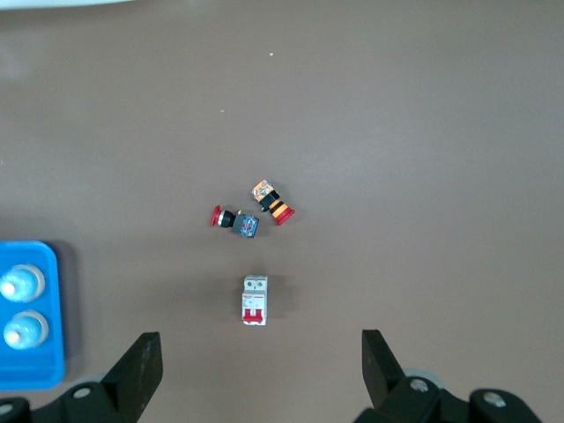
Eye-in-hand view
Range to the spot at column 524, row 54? About 22.3 inches.
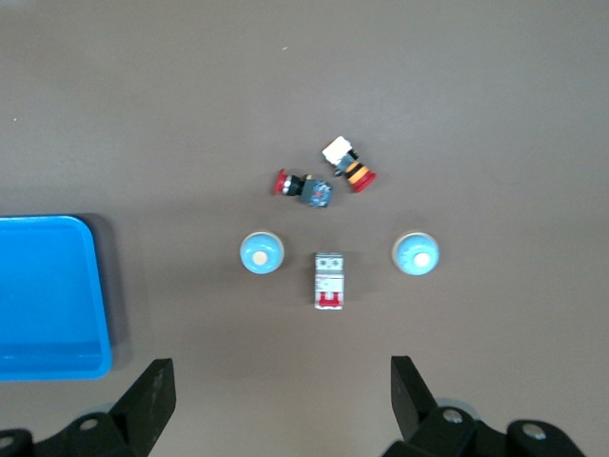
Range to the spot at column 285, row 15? About 19.3 inches.
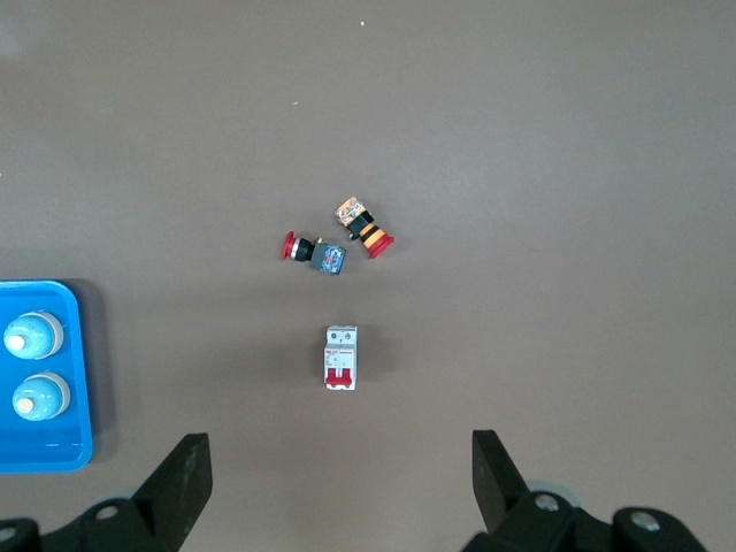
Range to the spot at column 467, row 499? About 24.4 inches.
